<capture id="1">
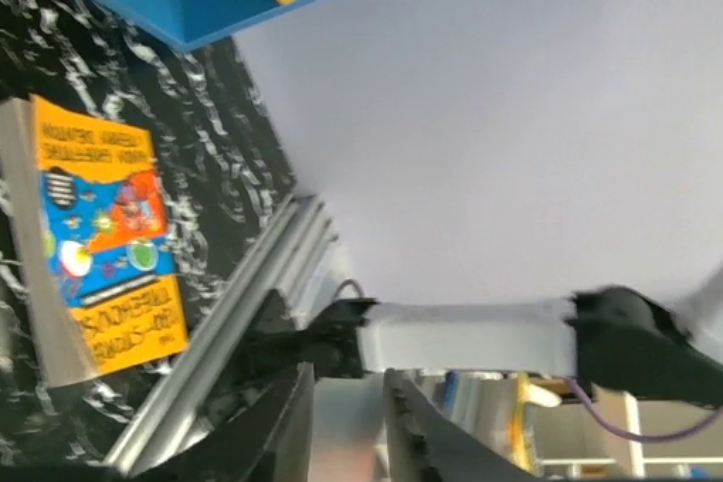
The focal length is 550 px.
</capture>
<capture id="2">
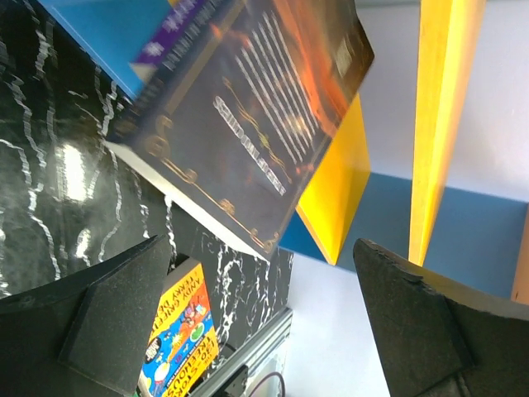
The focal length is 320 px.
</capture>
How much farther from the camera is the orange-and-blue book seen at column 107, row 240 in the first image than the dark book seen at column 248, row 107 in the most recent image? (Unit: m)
0.251m

